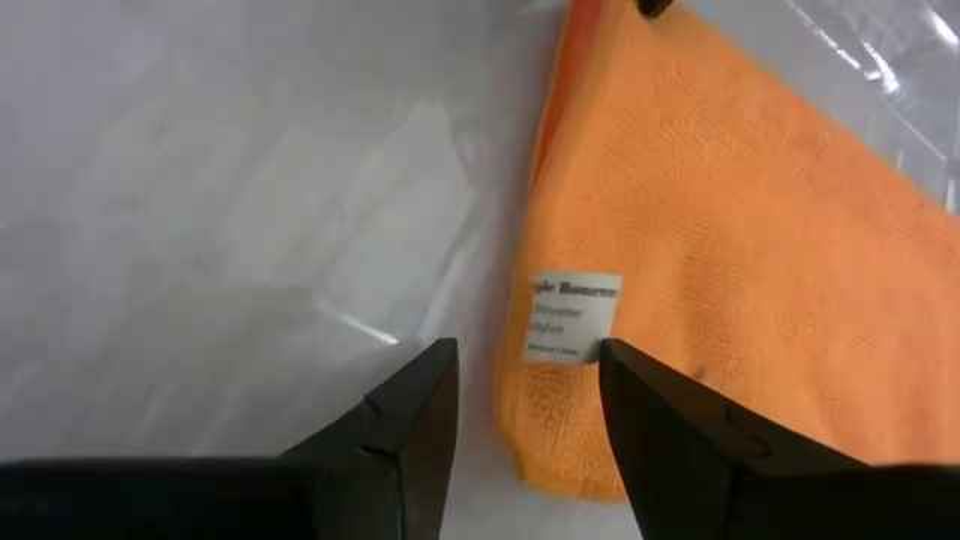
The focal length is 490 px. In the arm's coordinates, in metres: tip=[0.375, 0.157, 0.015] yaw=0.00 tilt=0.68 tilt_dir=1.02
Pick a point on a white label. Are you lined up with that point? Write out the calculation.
White label: pixel (575, 318)
Going straight down, the gripper lands at: (493, 357)
Offset right in the picture: about 0.012 m
Offset up in the picture: about 0.009 m
Picture right, in the arm's axes = (cos(yaw), sin(yaw)) = (cos(0.00), sin(0.00)) = (1.000, 0.000)
Picture up, in the arm's axes = (-sin(yaw), cos(yaw)) = (0.000, 1.000)
Move = offset right * picture right + offset up * picture up = 0.012 * (1.000, 0.000) + 0.009 * (0.000, 1.000) = (0.012, 0.009) m
Target = tip + move = (0.375, 0.157) + (0.012, 0.009) = (0.387, 0.166) m
Length of the move = sqrt(0.012^2 + 0.009^2) = 0.015 m
Lined up (within 0.02 m)? 0.015 < 0.02, so yes
